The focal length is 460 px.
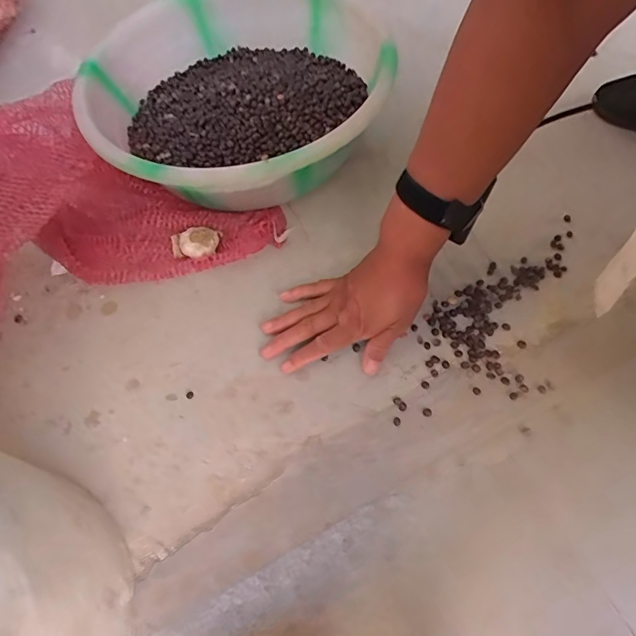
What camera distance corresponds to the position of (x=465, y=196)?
1.229ft

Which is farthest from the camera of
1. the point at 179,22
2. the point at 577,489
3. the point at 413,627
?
the point at 179,22

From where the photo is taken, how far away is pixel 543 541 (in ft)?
1.212

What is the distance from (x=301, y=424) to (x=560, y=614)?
0.253 meters

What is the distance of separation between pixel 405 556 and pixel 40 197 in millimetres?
454

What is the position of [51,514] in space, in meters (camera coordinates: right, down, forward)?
(-0.175, 0.130, 0.309)

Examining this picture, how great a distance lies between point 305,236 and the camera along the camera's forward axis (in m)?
0.524

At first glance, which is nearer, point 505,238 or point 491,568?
point 491,568

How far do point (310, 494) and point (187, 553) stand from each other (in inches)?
4.44

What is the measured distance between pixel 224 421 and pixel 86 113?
1.187ft

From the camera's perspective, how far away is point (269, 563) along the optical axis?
38.0cm

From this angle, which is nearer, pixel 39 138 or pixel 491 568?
pixel 491 568

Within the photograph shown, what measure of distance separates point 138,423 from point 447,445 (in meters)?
0.292

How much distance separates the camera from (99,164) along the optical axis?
507 mm

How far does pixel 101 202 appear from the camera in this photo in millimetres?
571

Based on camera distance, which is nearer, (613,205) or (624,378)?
(624,378)

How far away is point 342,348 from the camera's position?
455mm

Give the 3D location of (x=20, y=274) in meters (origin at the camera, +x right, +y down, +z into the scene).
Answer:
(-0.336, -0.049, 0.532)

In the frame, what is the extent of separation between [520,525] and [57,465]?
16.17 inches

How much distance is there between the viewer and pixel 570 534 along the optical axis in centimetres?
37.1

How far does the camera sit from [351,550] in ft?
1.240

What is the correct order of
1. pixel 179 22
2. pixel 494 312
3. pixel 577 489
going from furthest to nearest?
pixel 179 22
pixel 494 312
pixel 577 489

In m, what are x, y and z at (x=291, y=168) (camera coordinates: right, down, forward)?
(-0.025, -0.144, 0.446)
